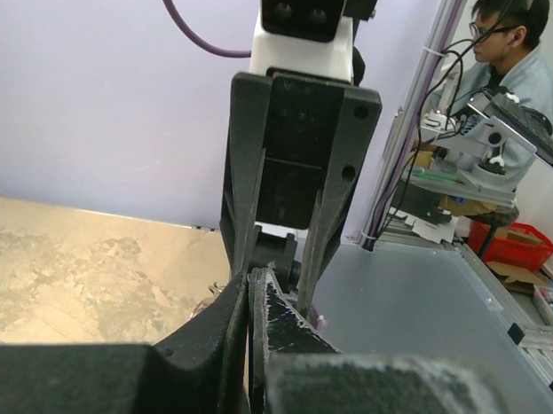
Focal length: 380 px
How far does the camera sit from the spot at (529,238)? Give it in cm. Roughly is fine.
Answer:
Depth: 256 cm.
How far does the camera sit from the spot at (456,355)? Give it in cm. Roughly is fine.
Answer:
Depth: 61 cm.
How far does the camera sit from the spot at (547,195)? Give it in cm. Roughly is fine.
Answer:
Depth: 272 cm.
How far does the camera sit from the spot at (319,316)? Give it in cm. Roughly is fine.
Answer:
Depth: 61 cm.
